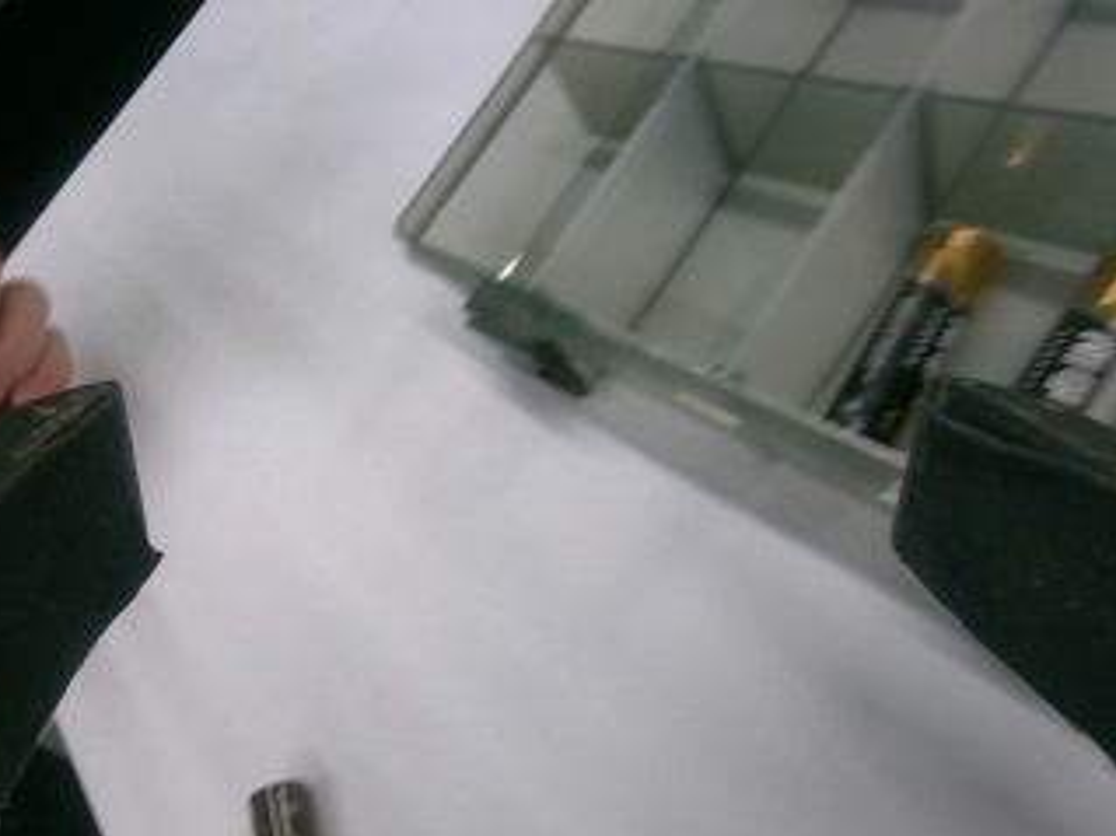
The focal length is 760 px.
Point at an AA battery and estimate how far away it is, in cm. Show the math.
Pixel: (953, 267)
Edges: (886, 313), (943, 348)
Apparent span = sqrt((943 - 886)^2 + (348 - 313)^2) = 67 px
Actual span: about 1.2 cm
Depth = focal length * actual span / apparent span = 760 * 1.2 / 67 = 13.6 cm
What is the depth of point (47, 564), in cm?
7.0
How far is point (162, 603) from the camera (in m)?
0.248
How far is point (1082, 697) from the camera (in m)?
0.067
